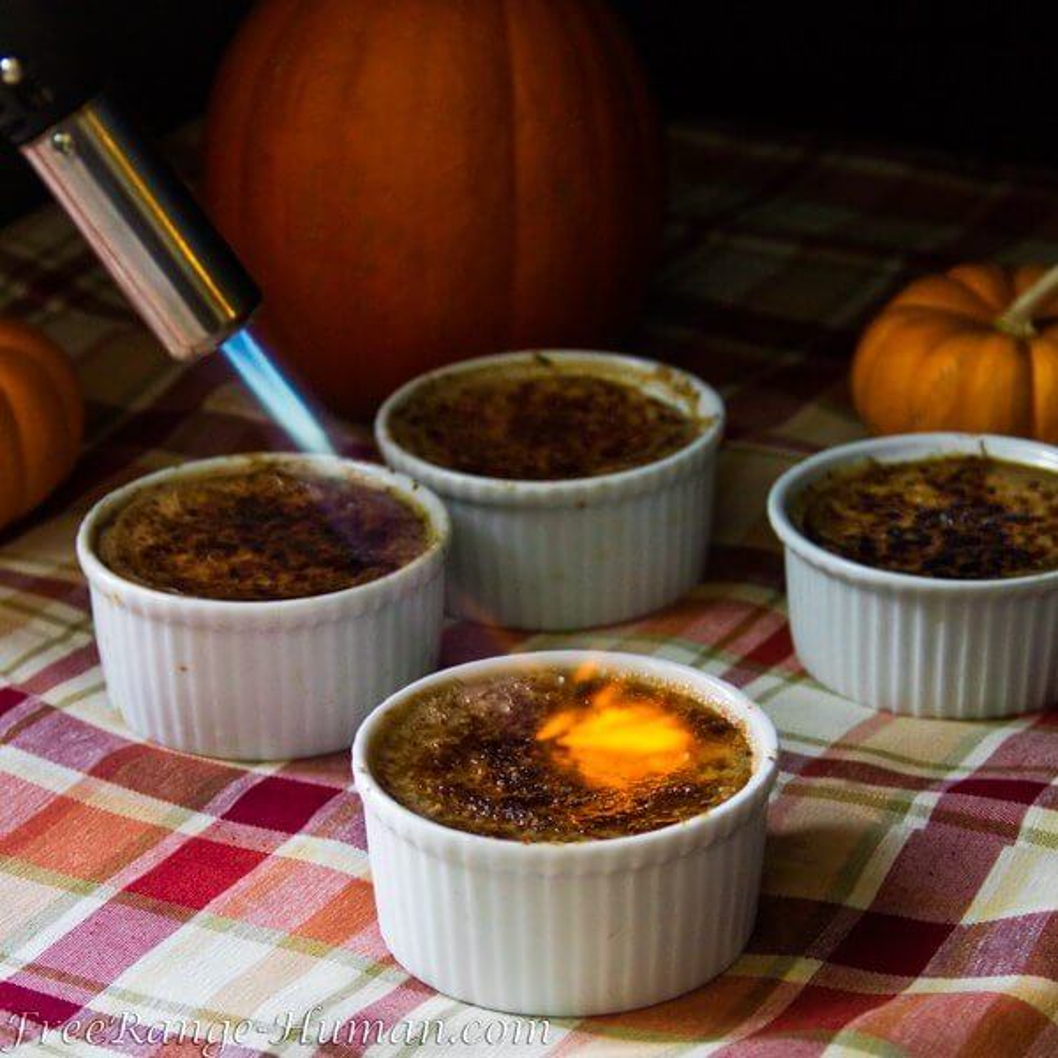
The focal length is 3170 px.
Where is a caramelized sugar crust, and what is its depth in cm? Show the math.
Pixel: (551, 774)
Endpoints: (371, 753), (752, 767)
Size in the image = √((752 − 371)² + (767 − 753)²) = 381 px
True size ≈ 8.2 cm
Distance = focal length × true size ÷ size in the image = 3170 × 8.2 ÷ 381 = 68.2 cm
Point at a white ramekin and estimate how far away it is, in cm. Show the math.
Pixel: (572, 887)
Endpoints: (378, 908), (762, 852)
Size in the image = √((762 − 378)² + (908 − 852)²) = 388 px
True size ≈ 8.1 cm
Distance = focal length × true size ÷ size in the image = 3170 × 8.1 ÷ 388 = 66.2 cm
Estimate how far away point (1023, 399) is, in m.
0.86
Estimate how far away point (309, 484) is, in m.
0.81
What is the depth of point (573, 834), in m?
0.66
